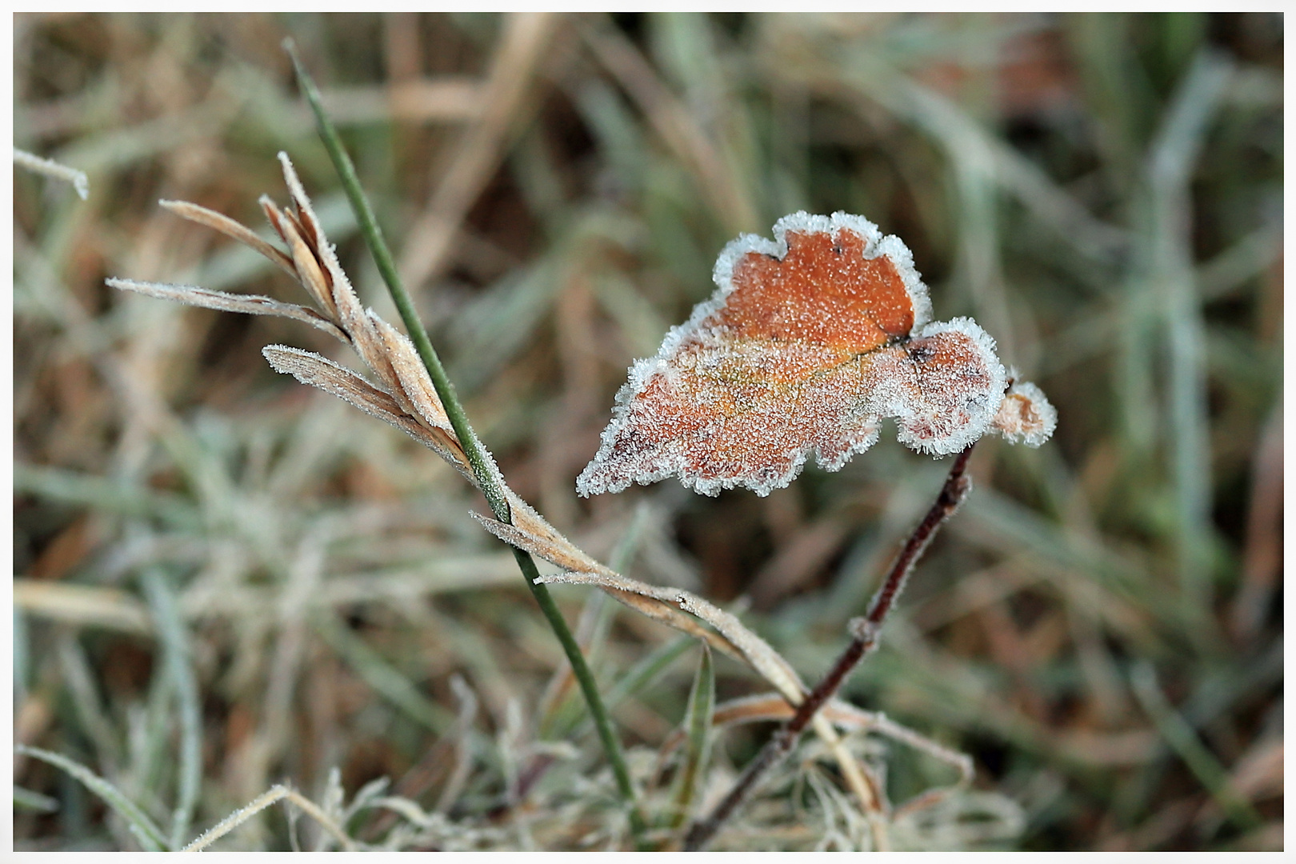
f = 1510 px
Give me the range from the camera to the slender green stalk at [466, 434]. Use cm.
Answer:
Approximately 12.1 cm.
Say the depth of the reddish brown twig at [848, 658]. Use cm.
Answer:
Approximately 13.5 cm.
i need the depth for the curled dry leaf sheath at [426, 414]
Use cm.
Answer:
Approximately 12.2 cm.
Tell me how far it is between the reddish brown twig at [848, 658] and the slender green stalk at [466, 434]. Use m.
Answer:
Approximately 0.041 m.
